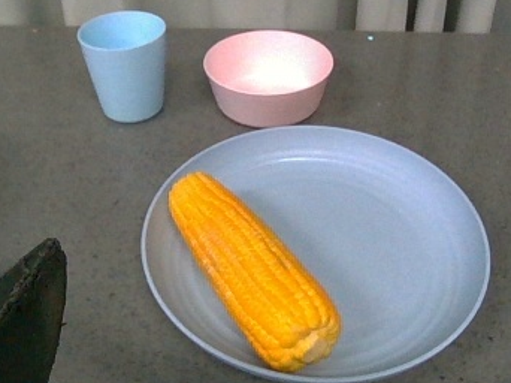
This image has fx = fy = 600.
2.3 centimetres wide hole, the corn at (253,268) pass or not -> no
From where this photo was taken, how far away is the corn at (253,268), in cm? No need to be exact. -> 34 centimetres, roughly.
